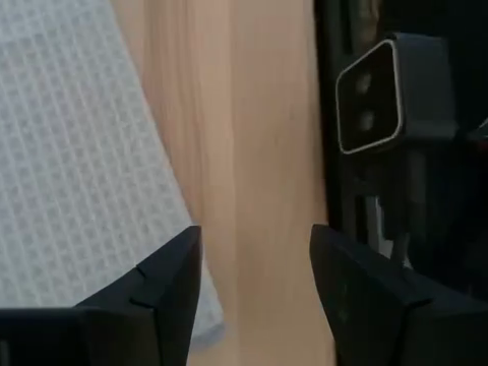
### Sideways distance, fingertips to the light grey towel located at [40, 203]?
Probably 9.7 cm to the left.

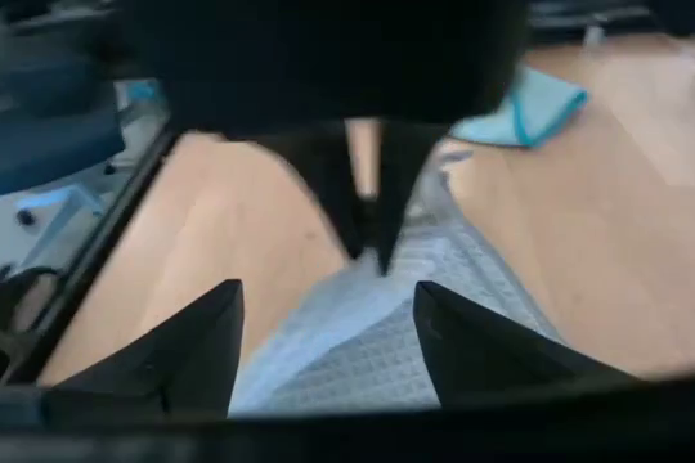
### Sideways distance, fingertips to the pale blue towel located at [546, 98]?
Probably 18.9 cm to the right.

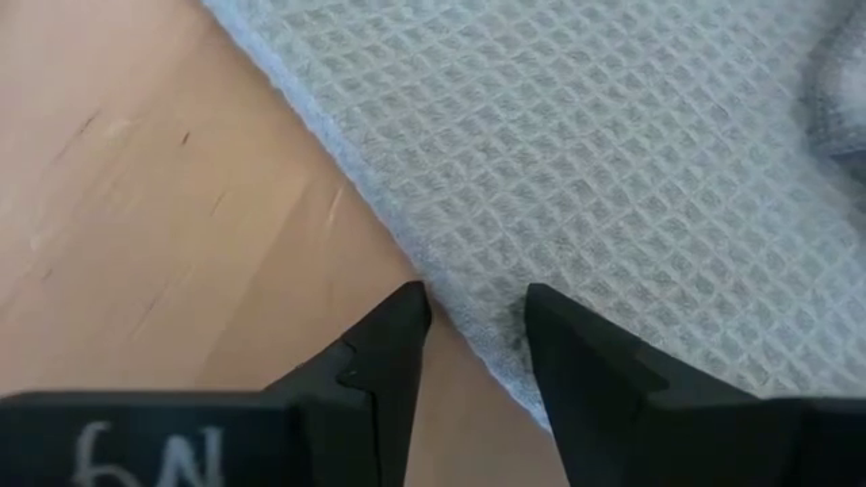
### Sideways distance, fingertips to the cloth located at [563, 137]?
Probably 2.5 cm to the right.

